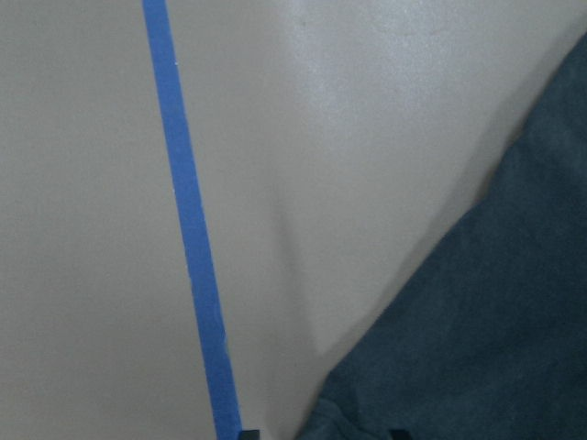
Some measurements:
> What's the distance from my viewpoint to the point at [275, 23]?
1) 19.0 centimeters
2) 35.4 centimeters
1
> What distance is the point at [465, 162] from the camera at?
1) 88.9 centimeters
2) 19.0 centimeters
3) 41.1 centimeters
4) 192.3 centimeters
2
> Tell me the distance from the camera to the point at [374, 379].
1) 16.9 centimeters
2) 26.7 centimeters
1
